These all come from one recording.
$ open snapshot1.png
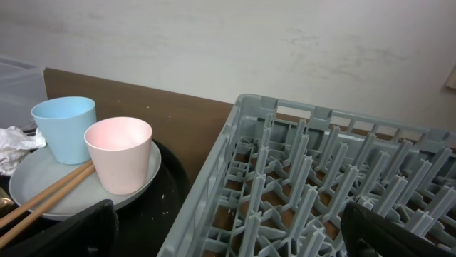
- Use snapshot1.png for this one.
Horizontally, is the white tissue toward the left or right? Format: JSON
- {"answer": "left"}
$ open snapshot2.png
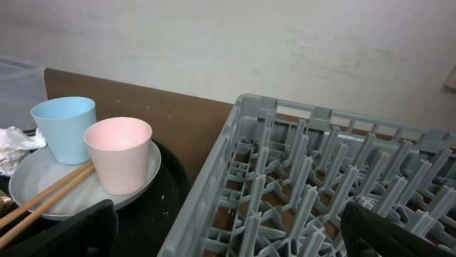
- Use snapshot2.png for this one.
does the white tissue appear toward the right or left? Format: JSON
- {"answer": "left"}
